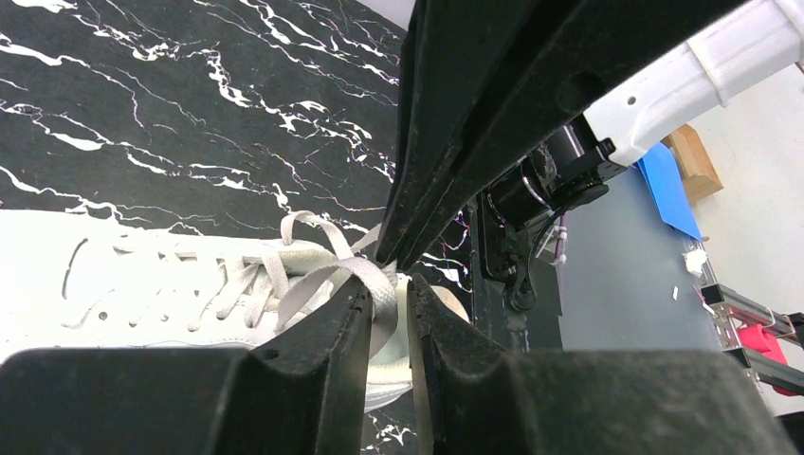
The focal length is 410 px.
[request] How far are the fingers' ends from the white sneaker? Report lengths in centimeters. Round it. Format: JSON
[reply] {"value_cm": 13}
